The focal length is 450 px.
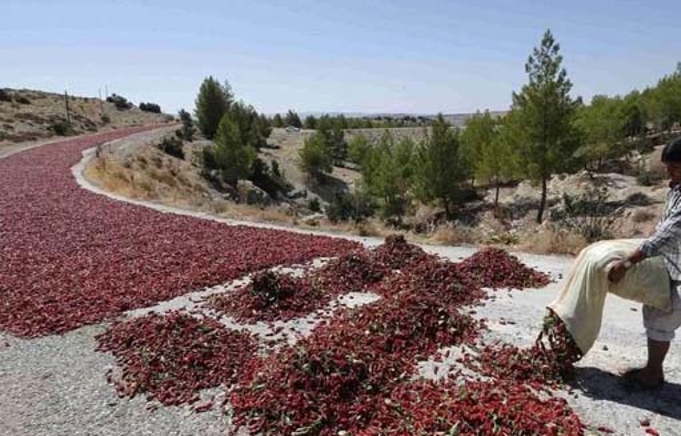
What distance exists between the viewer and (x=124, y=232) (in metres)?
11.8

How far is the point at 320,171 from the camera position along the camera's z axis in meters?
53.6

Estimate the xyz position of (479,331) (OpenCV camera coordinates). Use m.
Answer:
(1.71, 1.40, 5.49)

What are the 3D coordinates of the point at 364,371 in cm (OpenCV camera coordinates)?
(24, 151, 438)

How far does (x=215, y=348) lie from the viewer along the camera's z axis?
518cm

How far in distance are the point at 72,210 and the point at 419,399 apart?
14.6 meters

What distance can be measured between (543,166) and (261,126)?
45618 mm

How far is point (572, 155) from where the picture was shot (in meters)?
27.1

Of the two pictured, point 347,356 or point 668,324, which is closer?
point 668,324

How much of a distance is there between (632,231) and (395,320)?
16.5 meters

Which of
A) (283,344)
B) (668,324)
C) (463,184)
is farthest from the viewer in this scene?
(463,184)

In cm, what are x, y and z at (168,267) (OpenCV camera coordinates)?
(-338, 98, 884)

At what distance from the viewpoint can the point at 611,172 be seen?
37742mm

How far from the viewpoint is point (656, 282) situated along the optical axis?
143 inches

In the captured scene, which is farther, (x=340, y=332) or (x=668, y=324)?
(x=340, y=332)

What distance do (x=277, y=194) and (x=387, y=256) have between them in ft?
127

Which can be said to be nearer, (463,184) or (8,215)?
(8,215)

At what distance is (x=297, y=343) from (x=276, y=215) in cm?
996

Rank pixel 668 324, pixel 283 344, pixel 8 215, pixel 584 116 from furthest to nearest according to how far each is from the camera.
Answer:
pixel 584 116
pixel 8 215
pixel 283 344
pixel 668 324

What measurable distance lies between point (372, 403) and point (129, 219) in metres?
11.7

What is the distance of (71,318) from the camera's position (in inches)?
254

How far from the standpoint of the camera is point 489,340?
5290mm

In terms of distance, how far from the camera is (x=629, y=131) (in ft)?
163
